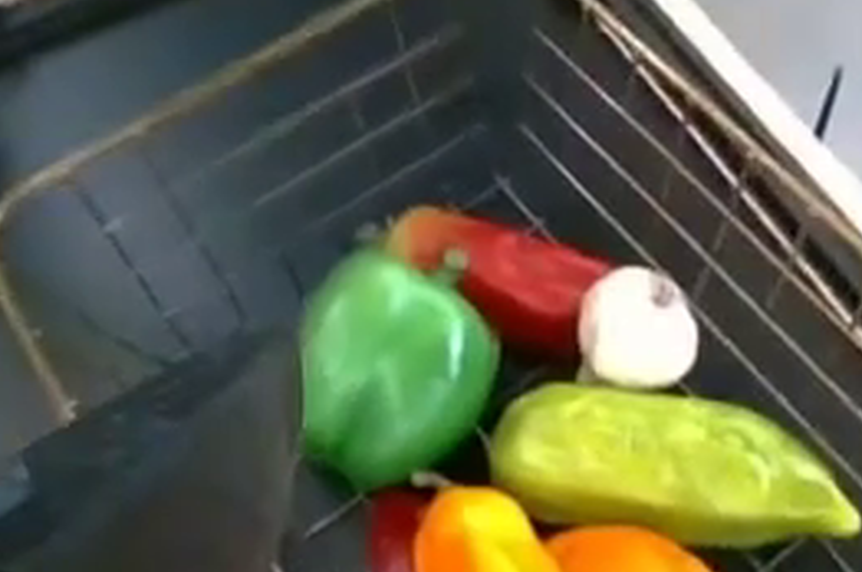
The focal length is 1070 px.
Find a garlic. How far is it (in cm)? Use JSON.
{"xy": [636, 327], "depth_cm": 39.1}
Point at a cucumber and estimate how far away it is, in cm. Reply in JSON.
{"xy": [679, 465], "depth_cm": 36.7}
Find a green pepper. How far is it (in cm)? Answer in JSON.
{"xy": [396, 369], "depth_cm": 37.3}
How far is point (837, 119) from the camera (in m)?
1.541
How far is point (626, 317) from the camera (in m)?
0.392
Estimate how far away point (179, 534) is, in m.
0.076
